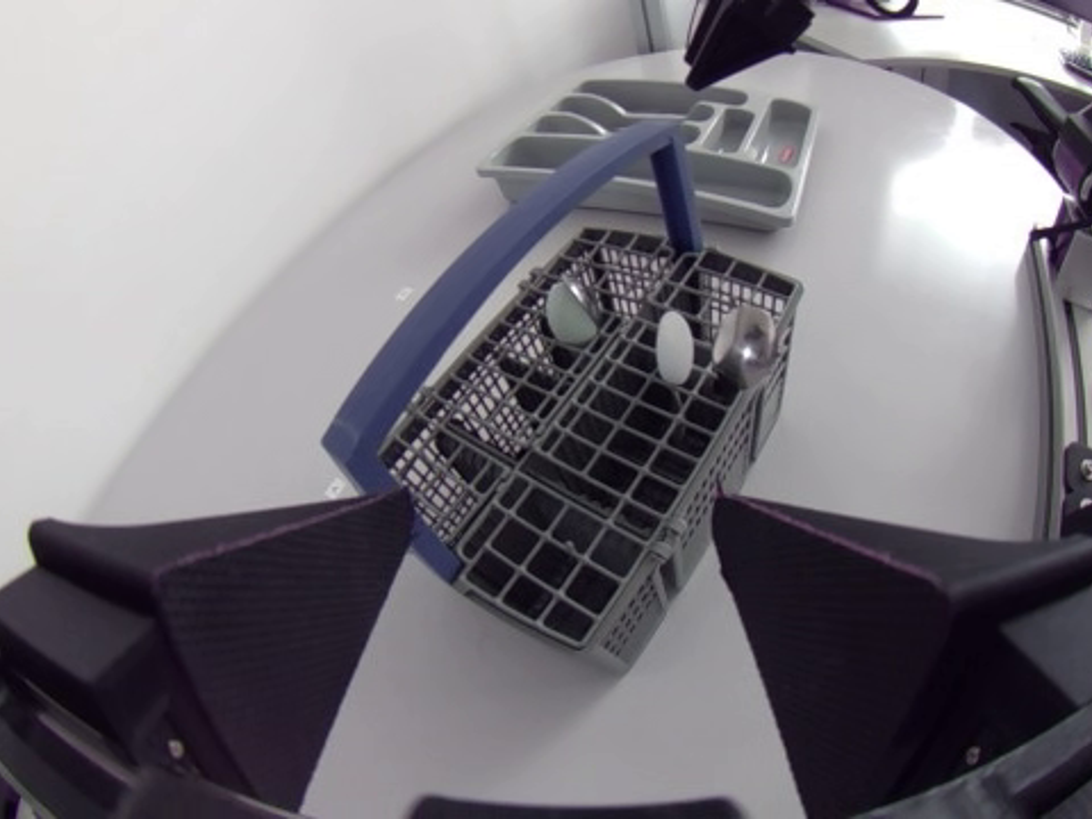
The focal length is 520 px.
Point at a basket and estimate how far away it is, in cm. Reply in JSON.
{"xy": [563, 458], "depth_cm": 22.8}
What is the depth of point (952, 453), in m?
0.288
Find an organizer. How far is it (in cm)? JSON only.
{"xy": [729, 155], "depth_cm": 49.2}
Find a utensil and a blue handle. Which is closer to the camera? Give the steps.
Utensil: at (745, 349), depth ≈ 20.9 cm
Blue handle: at (437, 319), depth ≈ 15.3 cm
Depths: 15.3 < 20.9
Closer to the camera: blue handle
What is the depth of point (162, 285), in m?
0.505
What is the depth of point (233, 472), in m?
0.431
